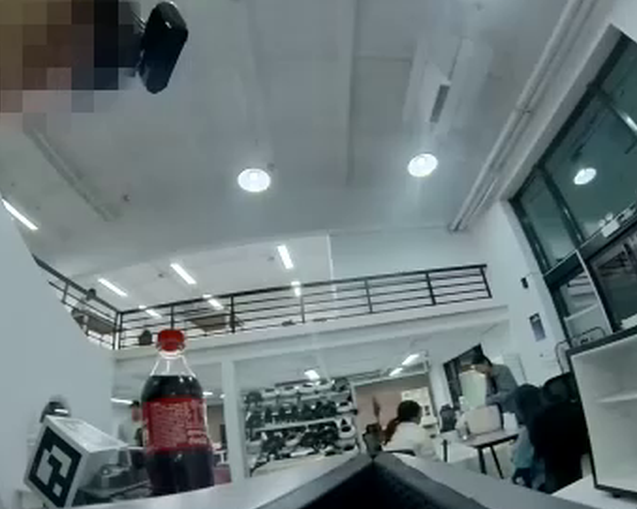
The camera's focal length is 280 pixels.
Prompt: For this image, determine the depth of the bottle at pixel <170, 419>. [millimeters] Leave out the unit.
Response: 198

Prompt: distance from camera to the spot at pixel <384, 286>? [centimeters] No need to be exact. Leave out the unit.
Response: 527

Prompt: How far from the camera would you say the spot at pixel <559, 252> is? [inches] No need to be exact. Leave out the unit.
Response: 143

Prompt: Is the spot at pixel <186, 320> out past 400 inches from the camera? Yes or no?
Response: No

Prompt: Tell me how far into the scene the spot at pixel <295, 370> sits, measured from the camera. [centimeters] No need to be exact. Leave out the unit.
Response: 496

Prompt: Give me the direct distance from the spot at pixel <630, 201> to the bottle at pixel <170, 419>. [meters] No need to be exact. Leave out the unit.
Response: 4.60

